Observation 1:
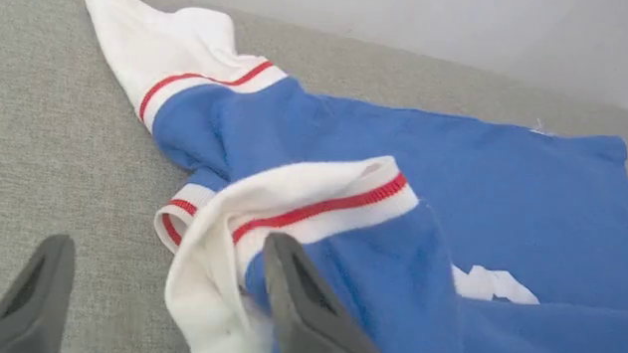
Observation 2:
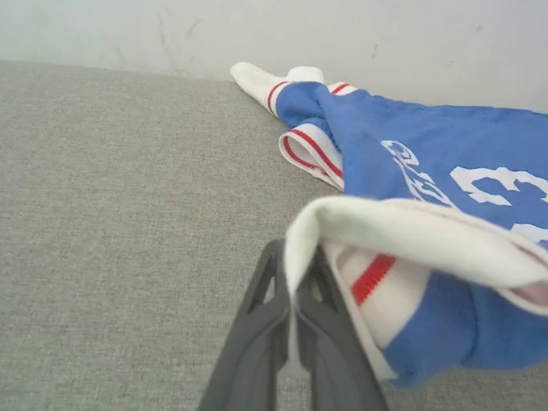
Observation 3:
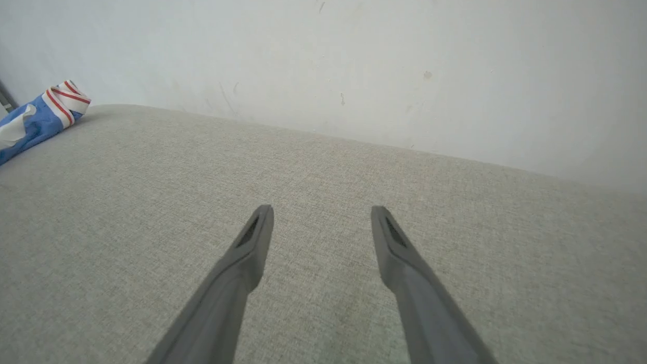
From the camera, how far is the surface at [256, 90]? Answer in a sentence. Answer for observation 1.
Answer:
The surface at [256, 90] sits 27.2 cm from the camera.
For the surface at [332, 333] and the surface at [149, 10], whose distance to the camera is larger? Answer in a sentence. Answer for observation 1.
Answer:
Of the two, the surface at [332, 333] and the surface at [149, 10], the farther is the surface at [149, 10].
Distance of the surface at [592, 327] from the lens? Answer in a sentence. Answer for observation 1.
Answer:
The distance from the camera to the surface at [592, 327] is 27.4 cm.
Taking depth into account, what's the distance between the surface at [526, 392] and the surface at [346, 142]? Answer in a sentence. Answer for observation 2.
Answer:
Measured in 3D, the distance from the surface at [526, 392] to the surface at [346, 142] is 15.2 cm.
